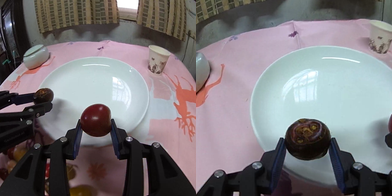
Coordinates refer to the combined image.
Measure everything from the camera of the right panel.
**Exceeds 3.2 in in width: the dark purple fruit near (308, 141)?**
no

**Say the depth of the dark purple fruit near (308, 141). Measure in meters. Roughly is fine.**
0.11 m

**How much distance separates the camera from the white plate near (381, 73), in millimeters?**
222 mm

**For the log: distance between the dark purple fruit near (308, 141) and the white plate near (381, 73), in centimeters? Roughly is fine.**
21 cm

